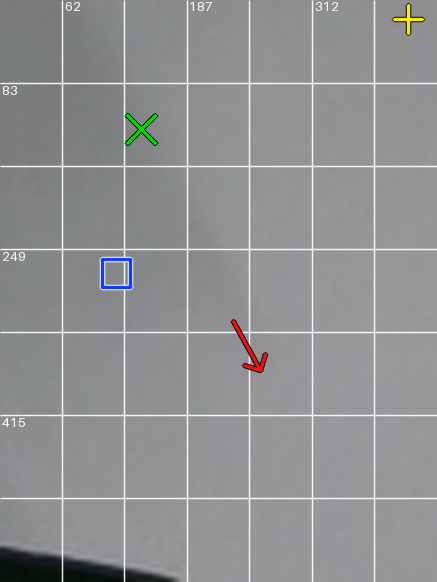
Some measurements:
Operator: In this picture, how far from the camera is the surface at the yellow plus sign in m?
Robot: 0.157 metres
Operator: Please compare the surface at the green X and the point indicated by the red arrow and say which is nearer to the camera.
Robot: the surface at the green X
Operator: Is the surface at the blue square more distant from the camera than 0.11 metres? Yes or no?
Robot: yes
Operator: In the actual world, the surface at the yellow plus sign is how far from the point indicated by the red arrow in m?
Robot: 0.065 metres
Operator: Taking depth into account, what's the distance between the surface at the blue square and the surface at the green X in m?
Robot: 0.023 metres
